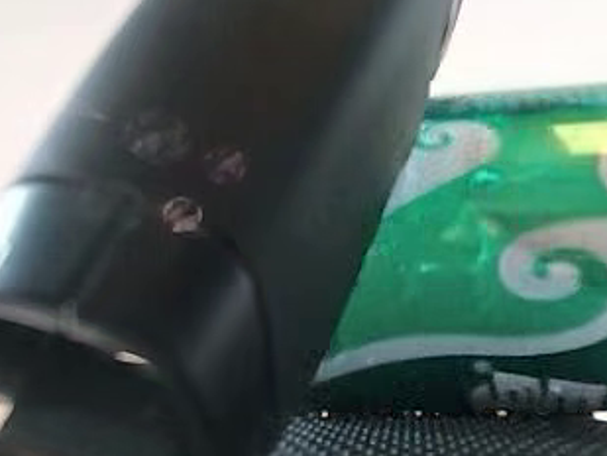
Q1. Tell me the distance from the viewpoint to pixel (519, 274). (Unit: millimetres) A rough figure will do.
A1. 79

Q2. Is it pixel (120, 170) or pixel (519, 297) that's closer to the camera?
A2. pixel (120, 170)

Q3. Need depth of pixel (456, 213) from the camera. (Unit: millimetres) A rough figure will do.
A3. 81

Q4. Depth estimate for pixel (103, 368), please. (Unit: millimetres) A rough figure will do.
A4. 55

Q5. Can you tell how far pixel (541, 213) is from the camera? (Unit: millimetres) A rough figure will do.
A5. 79

